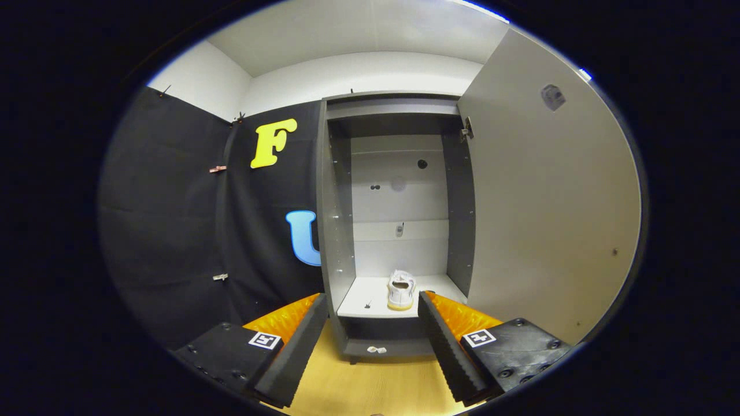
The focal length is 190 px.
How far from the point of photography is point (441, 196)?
652 mm

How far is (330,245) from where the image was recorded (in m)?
0.424

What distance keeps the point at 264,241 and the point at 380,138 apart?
28.67 inches

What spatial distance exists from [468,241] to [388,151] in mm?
459

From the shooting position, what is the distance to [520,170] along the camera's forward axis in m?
0.226

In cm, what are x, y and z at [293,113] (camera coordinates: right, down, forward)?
(-43.3, -62.5, 80.5)

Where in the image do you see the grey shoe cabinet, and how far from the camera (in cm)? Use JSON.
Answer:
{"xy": [334, 231], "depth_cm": 46.2}

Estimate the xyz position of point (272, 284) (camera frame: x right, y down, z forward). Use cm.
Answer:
(-49.5, 38.5, 76.9)

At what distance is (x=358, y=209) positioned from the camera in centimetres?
68.6

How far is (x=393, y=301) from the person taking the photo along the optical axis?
428 mm

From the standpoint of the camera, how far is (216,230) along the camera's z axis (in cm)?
73.8

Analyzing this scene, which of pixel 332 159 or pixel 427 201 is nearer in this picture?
pixel 332 159

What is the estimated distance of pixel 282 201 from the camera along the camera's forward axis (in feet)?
2.602

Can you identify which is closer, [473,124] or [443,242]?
[473,124]

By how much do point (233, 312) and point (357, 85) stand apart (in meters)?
1.654

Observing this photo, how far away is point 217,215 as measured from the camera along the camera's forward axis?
29.44 inches

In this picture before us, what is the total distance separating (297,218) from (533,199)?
2.660 feet

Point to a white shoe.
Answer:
(401, 290)

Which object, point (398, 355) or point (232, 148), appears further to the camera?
point (232, 148)
